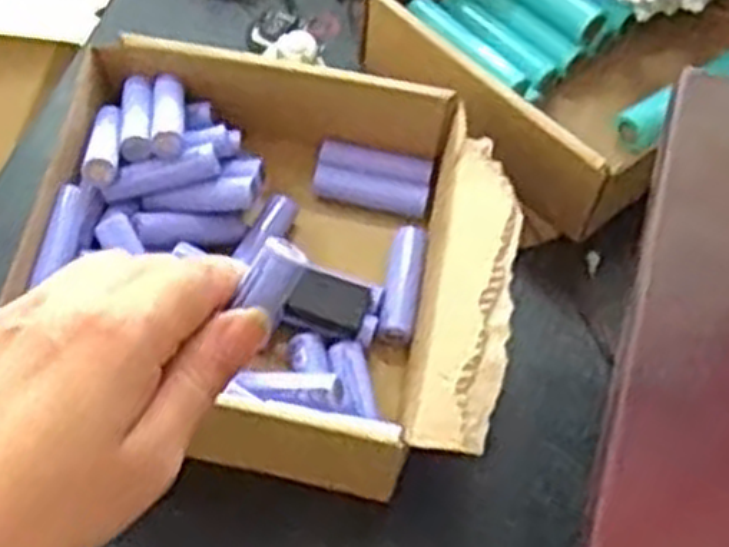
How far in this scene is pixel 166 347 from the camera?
0.966 feet

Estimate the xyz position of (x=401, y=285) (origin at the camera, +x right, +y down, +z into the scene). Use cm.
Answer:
(1.4, 0.4, 45.3)

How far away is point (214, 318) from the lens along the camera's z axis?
310 millimetres

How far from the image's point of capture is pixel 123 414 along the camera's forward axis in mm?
281

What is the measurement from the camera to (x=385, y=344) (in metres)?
0.443

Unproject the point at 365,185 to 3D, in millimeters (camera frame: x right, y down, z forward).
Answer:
(0, -40, 482)

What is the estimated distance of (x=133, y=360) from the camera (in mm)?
282

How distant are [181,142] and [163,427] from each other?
0.179m

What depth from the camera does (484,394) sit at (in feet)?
1.234

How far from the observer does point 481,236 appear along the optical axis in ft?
1.336

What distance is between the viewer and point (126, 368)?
28.0cm

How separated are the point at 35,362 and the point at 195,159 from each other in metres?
0.176

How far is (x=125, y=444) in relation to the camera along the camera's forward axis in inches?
11.16

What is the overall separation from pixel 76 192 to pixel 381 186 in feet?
0.448

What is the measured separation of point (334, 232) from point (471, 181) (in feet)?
0.263

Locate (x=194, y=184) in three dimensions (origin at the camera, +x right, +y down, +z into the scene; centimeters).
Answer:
(-7.1, -3.7, 44.4)
